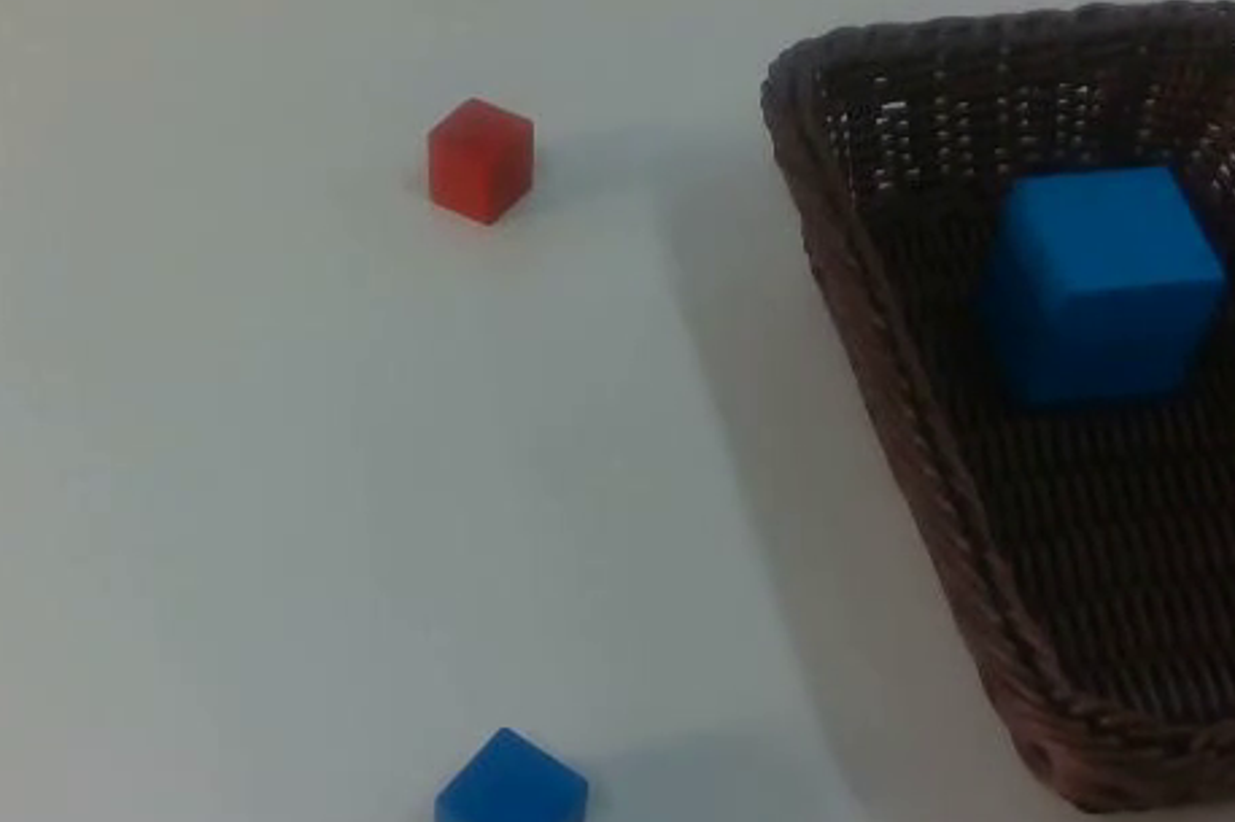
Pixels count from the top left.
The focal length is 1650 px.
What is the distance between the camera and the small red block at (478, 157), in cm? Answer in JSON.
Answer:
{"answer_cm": 58.1}
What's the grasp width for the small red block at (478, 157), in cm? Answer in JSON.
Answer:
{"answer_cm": 3.8}
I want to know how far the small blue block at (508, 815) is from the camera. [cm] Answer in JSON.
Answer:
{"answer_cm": 41.7}
